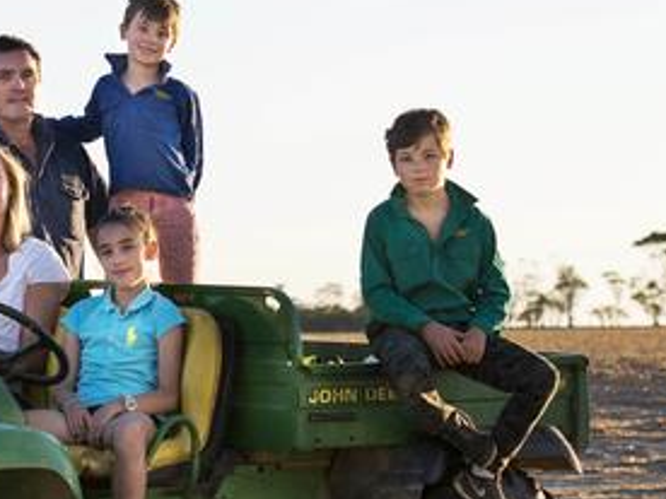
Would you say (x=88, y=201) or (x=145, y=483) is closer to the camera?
(x=145, y=483)

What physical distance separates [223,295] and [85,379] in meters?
0.71

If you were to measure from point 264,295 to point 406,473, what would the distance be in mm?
1049

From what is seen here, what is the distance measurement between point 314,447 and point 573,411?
1.60 m

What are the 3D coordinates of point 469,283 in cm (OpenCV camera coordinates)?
(55, 14, 1038)

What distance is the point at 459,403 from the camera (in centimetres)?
1054

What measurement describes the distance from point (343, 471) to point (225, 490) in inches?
28.7

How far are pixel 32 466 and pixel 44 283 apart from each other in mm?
1342

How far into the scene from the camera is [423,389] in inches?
395

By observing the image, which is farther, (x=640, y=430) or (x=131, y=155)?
(x=640, y=430)

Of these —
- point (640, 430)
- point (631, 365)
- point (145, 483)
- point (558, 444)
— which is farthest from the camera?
point (631, 365)

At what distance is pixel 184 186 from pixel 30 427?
2792mm

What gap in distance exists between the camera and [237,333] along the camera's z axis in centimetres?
978

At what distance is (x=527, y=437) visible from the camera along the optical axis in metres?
10.5

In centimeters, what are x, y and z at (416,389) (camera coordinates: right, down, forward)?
(33, 55, 1002)

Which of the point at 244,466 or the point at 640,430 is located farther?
the point at 640,430

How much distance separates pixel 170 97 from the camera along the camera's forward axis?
36.7 feet

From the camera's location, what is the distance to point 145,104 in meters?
11.1

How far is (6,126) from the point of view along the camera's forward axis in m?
10.8

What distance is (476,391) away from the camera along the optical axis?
1060cm

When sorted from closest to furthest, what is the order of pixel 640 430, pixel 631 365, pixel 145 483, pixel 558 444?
pixel 145 483 → pixel 558 444 → pixel 640 430 → pixel 631 365

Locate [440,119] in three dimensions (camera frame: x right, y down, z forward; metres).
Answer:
(0.43, -0.53, 10.30)

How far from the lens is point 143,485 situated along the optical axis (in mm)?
9028
